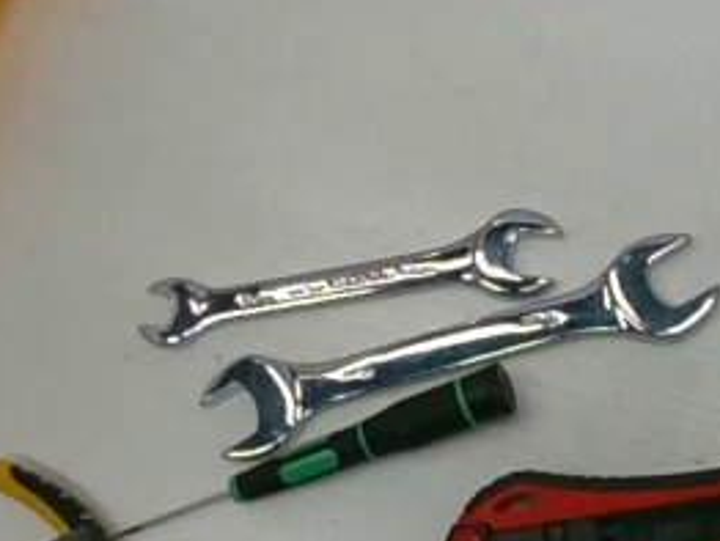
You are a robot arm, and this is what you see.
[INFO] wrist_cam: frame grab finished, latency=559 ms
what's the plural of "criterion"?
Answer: The plural of "criterion" is "criteria".
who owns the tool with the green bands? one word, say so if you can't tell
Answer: Unknown
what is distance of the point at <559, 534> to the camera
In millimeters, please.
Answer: ~298 mm.
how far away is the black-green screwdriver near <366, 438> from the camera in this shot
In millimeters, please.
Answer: ~335 mm.
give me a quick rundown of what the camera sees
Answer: Two shiny open-ended wrenches lie on a pale surface, with a black and green screwdriver just below them. A yellow and black curved handle is partly visible at the bottom left, and a red and black object is cut off at the bottom right.
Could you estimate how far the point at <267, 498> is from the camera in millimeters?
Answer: ~352 mm.
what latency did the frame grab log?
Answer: The frame grab logged a latency of 559 ms.
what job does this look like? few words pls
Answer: Probably sorting or picking up hand tools
